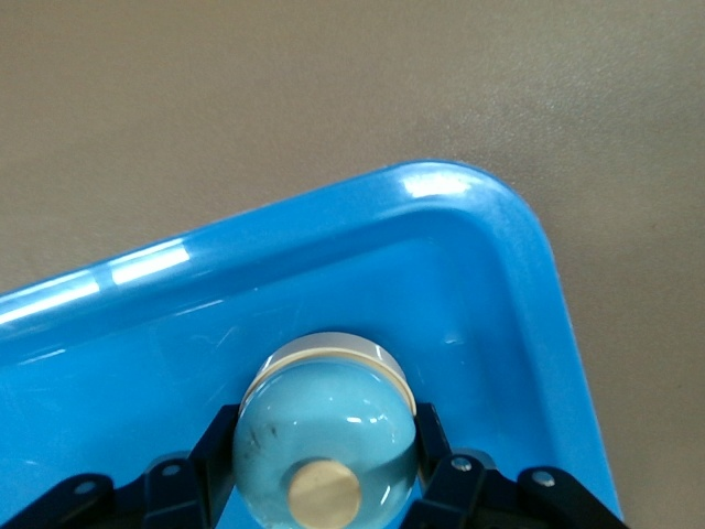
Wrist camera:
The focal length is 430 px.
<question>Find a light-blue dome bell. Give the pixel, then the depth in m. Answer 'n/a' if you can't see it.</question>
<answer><325, 441>, 0.118 metres</answer>
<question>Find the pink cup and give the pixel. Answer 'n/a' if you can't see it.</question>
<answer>n/a</answer>
